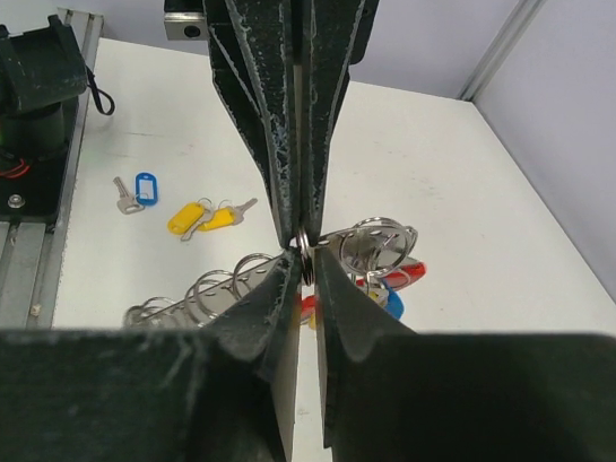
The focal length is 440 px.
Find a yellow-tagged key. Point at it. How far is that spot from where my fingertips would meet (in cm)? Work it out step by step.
Where the fingertips would meet: pixel (308, 256), depth ≈ 14.9 cm
Yellow-tagged key: pixel (189, 215), depth ≈ 47.2 cm
Forward = object depth - fingertip depth = 47.2 - 14.9 = 32.3 cm
Right of the fingertips ≈ -13.1 cm
Down from the fingertips ≈ -0.6 cm
Straight-line distance = √(forward² + right² + down²) = √(32.3² + (-13.1)² + (-0.6)²) = 34.9 cm
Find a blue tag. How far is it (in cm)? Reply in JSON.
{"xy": [146, 183], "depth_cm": 48.5}
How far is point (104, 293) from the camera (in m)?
0.392
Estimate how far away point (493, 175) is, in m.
0.746
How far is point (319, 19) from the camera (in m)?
0.116
